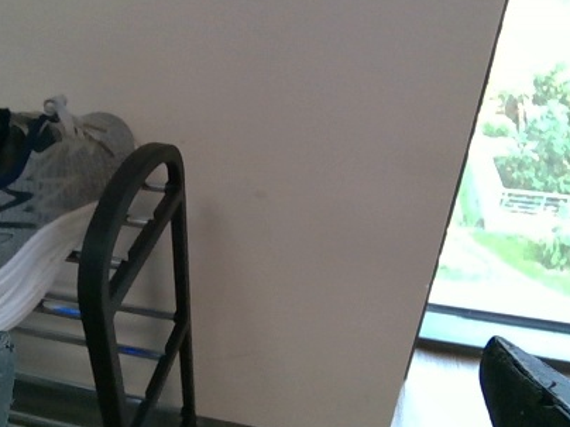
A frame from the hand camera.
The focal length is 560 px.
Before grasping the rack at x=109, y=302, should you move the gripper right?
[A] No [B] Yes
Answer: A
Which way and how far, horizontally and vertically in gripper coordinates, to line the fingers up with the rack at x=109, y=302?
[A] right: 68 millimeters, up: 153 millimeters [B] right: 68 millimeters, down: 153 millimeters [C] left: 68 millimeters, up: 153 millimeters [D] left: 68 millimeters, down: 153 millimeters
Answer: D
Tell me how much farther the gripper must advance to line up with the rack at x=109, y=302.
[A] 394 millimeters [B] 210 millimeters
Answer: B
